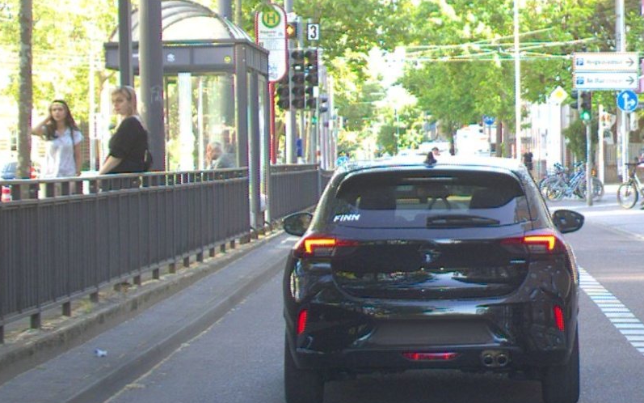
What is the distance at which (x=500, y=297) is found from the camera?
15.0 metres

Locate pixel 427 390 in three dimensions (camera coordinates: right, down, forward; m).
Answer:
(0.58, 1.02, 15.10)

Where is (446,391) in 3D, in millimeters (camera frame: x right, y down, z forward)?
(673, 1020, 15021)

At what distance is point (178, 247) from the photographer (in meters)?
24.9

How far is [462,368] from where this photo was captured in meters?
14.9

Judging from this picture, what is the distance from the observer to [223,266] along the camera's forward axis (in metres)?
29.5

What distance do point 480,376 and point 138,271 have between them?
7.42 m

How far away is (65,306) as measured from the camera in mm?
18227

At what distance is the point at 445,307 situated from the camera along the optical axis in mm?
14950

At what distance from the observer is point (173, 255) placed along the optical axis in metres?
24.6

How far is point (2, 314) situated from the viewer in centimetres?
1599

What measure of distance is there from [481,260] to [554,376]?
74cm

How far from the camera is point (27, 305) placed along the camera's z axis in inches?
660

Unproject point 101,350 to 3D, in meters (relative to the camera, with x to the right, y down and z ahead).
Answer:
(-1.48, 1.00, 18.75)

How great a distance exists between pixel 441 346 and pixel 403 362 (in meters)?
0.26
